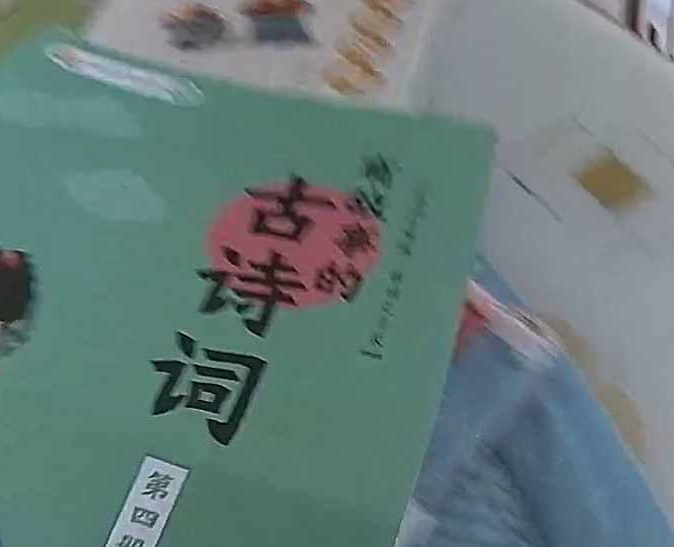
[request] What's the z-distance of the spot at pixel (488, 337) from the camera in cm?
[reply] 14.5 centimeters
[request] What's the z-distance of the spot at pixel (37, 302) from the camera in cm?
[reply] 13.5 centimeters
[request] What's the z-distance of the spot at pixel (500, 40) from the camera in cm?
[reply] 20.6 centimeters
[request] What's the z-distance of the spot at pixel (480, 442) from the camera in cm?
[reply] 13.2 centimeters
